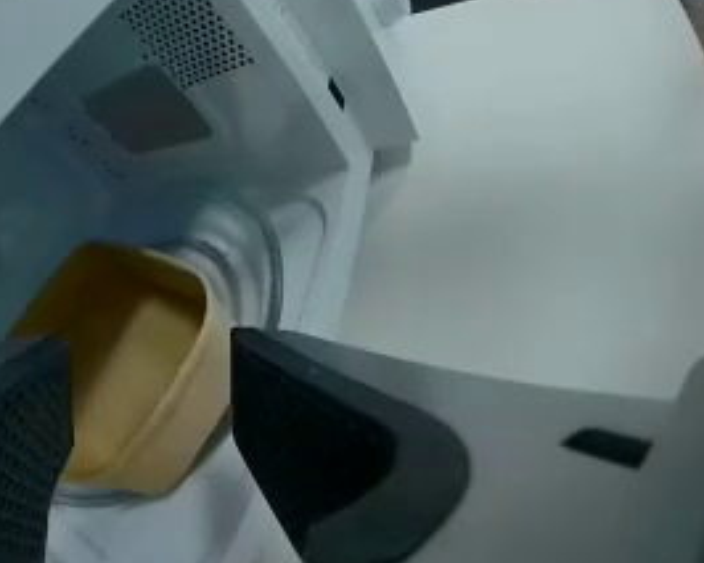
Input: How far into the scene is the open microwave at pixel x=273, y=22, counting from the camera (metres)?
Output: 0.178m from the camera.
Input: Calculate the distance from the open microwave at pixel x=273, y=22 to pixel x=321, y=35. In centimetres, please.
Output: The distance is about 4.2cm.
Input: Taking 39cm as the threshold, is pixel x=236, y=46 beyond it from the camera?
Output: no
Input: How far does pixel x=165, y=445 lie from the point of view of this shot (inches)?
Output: It's roughly 6.8in from the lens.
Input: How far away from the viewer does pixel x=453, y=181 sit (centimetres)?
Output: Looks like 28.6cm.
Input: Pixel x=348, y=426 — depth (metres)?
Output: The camera is 0.087m from pixel x=348, y=426.
